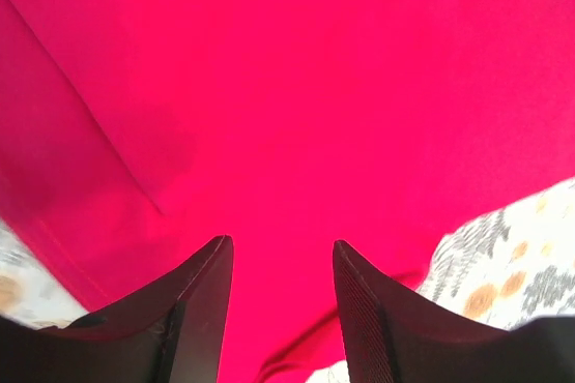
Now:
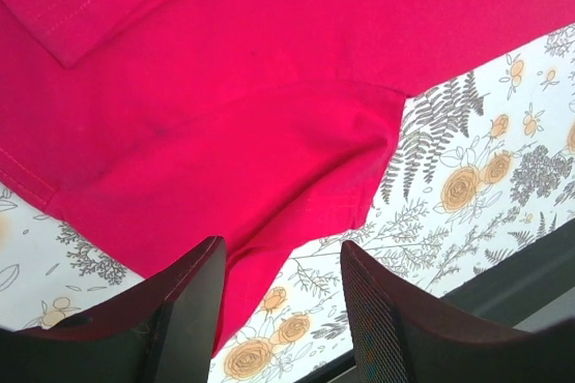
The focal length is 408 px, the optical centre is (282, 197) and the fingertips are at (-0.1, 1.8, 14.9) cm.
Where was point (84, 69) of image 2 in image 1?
[176, 217]
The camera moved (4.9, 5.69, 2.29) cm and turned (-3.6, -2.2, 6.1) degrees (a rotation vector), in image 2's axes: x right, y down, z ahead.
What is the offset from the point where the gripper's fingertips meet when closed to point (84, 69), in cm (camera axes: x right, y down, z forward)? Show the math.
Match in image 1: (176, 217)
Lens distortion: small
With the camera's turn undone = (176, 217) rotated by (3.6, 2.2, -6.1) degrees = (194, 202)
Disparity in y = 202 - 69 = 133 px
Pixels from centre = 202 - 197 = 5 px
Depth = (focal length × move down - pixels from centre × move ahead) / disparity = (408 × 5.69 - 5 × 2.29) / 133 = (2321.52 - 11.45) / 133 = 2310.07 / 133 = 17.4 cm
Right of the camera ≈ -8.6 cm
Down from the camera ≈ -5.5 cm
From the fingertips = (right, down, depth) - fingertips = (-8.6, -5.5, 17.4) - (-0.1, 1.8, 14.9) = (-8.5, -7.3, 2.5) cm
Between the fingers? no
